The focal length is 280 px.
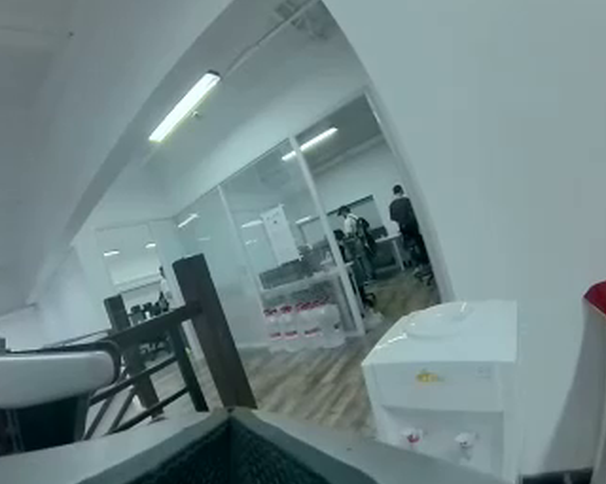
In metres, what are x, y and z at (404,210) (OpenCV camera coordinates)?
(1.585, -0.494, 4.548)

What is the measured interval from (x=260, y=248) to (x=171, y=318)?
2.388m

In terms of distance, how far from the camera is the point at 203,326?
148.4 centimetres

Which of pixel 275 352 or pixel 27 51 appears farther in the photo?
pixel 275 352

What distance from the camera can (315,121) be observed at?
9.961 ft

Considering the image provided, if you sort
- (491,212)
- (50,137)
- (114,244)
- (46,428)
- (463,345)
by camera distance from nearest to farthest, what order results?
(46,428) → (463,345) → (491,212) → (50,137) → (114,244)

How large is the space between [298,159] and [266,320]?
1946mm

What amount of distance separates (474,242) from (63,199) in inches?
119.60

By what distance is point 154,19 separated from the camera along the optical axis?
3.911 ft

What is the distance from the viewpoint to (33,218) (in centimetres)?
272.4

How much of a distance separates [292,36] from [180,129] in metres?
1.988

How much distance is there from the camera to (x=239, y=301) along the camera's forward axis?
3.856 metres

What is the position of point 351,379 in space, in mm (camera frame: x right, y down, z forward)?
(412, 1065, 2144)

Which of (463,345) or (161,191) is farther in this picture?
(161,191)

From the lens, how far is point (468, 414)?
0.461 meters

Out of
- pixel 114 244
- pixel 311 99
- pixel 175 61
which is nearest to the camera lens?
pixel 175 61

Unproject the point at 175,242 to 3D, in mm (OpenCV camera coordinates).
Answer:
(-1961, -9, 4136)

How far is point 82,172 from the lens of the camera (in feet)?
5.964

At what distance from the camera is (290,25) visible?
2757 mm

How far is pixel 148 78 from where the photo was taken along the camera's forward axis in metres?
1.284

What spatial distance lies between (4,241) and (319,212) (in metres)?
5.073

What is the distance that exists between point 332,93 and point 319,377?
2762mm

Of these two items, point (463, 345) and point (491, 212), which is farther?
point (491, 212)
